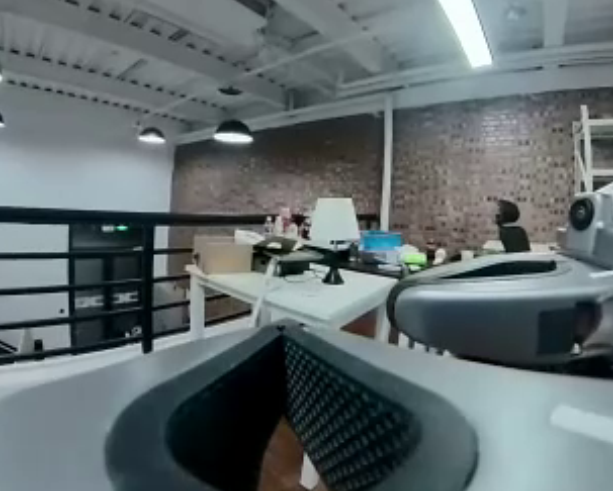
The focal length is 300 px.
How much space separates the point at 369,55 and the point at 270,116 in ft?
7.520

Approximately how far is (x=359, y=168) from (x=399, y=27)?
1.887 m

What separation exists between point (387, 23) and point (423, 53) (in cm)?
84.1

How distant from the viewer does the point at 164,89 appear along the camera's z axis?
450.3 cm

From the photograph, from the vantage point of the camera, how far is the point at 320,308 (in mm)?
993

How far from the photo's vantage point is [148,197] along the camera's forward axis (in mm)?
6387

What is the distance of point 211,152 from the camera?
19.671 ft

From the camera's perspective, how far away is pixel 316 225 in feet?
4.105

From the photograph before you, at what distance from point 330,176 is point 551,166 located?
2.749m

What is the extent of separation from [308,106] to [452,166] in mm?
2246

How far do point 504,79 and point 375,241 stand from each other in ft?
8.676

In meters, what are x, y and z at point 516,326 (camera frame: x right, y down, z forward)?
(0.083, 0.034, 0.111)

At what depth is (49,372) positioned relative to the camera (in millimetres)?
1263

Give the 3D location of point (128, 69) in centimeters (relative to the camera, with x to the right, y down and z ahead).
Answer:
(-267.2, -258.9, 361.7)

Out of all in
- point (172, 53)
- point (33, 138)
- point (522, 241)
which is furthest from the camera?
point (33, 138)

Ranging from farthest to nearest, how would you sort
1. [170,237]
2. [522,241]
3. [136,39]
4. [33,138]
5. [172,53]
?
1. [170,237]
2. [33,138]
3. [172,53]
4. [136,39]
5. [522,241]

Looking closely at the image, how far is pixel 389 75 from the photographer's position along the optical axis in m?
3.074

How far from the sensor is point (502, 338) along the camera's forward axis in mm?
115

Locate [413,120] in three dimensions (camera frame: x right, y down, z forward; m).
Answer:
(1.370, -1.516, 3.523)

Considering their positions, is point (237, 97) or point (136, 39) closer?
point (136, 39)

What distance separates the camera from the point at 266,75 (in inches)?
158.68

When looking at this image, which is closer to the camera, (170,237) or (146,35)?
(146,35)

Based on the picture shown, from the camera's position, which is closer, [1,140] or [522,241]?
[522,241]
